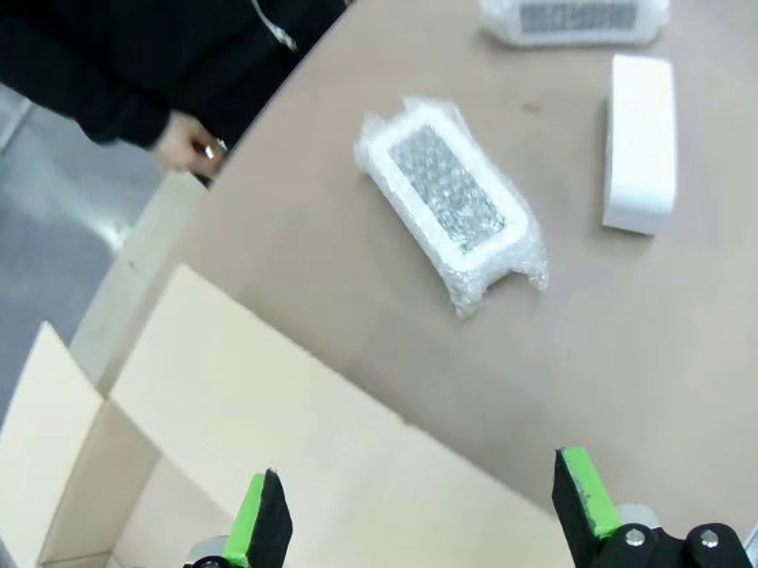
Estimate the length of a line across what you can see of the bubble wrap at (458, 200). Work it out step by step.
Physical size ≈ 8.0 cm
Endpoints: (411, 232), (500, 173)
Apparent size = √((500 - 411)² + (232 - 173)²) = 107 px
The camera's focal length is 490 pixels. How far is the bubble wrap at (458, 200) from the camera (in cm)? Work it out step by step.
Distance = focal length · physical size / apparent size = 490 · 8.0 / 107 = 36.6 cm
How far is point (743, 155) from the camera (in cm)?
34.2
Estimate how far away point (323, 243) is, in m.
0.426
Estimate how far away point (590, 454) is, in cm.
34.8
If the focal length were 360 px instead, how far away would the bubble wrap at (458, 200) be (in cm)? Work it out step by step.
Distance = focal length · physical size / apparent size = 360 · 8.0 / 107 = 26.9 cm
